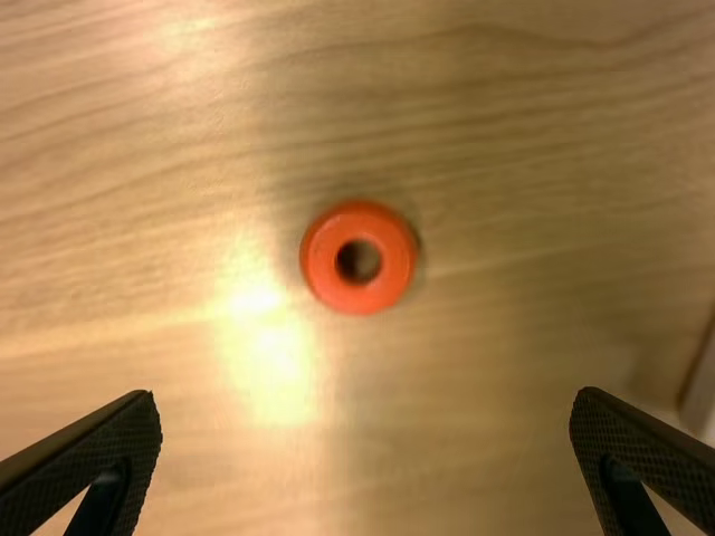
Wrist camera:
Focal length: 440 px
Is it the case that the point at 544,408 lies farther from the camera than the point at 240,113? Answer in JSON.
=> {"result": true}
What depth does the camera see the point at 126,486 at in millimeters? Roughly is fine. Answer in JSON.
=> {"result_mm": 70}
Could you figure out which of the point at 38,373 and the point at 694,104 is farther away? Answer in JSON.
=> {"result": "point at 38,373"}
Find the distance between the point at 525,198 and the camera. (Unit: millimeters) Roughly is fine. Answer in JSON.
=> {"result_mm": 169}
